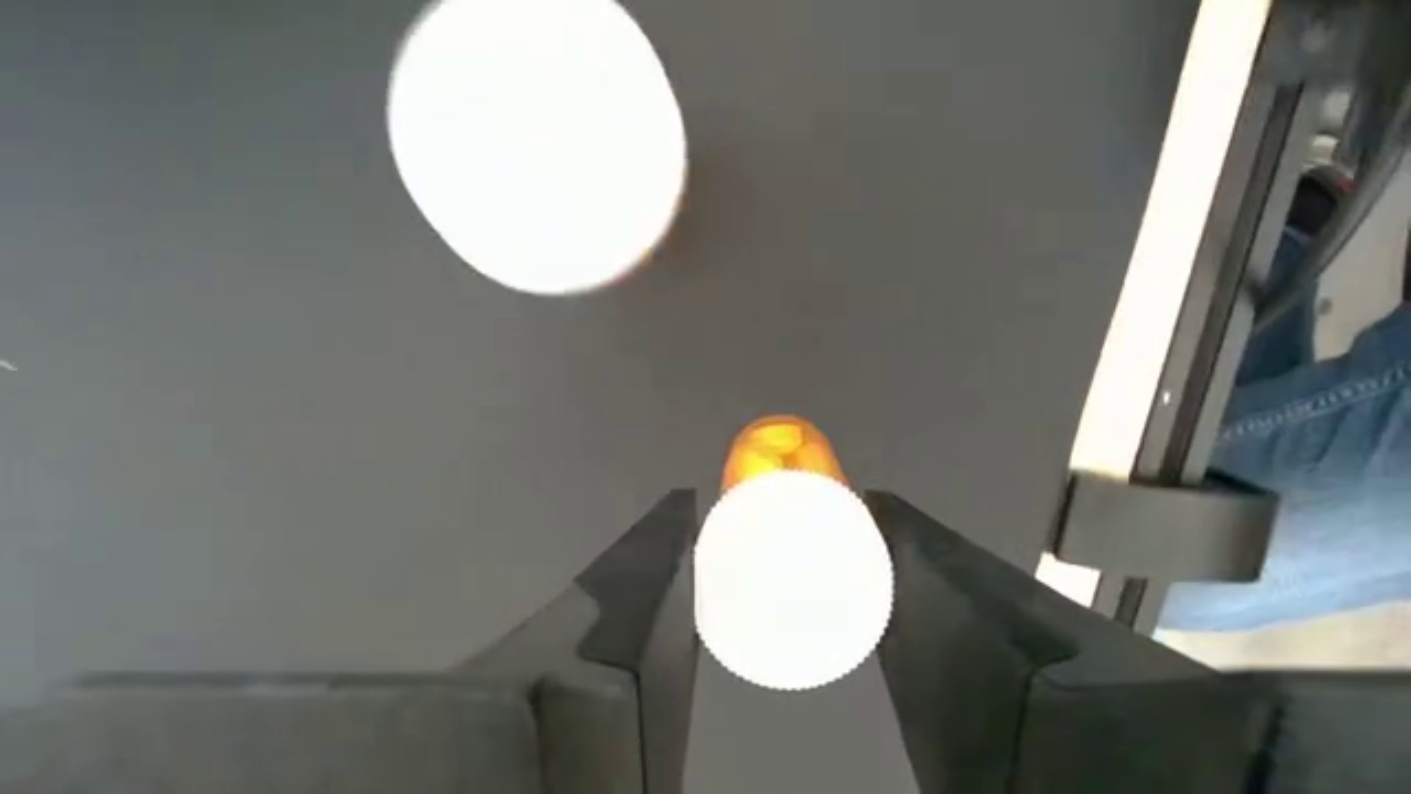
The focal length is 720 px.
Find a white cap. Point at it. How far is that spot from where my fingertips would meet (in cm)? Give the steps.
Where the fingertips would meet: pixel (777, 528), depth ≈ 11.0 cm
White cap: pixel (790, 548), depth ≈ 8.6 cm
Ahead = object depth - fingertip depth = 8.6 - 11.0 = -2.4 cm
Right of the fingertips ≈ -0.1 cm
Down from the fingertips ≈ -0.2 cm
Total distance = sqrt(ahead^2 + right^2 + down^2) = sqrt((-2.4)^2 + (-0.1)^2 + (-0.2)^2) = 2.4 cm
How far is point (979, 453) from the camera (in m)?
0.186
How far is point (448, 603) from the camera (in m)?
0.196
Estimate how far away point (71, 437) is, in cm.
18.8
